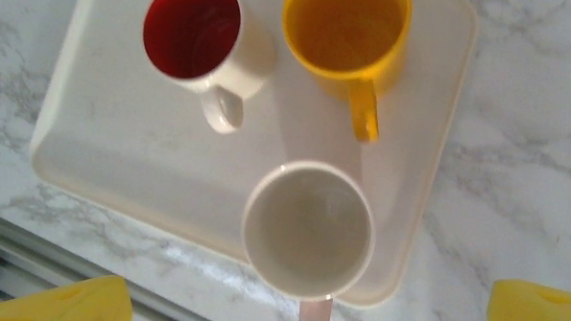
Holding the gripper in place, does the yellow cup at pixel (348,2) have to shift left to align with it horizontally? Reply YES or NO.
YES
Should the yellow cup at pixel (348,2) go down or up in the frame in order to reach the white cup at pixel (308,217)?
down
